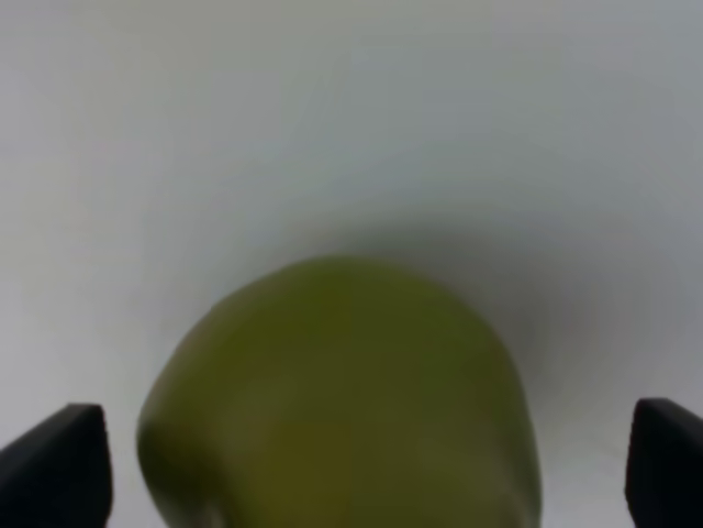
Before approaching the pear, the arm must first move 0.6 cm left and 1.4 cm up.
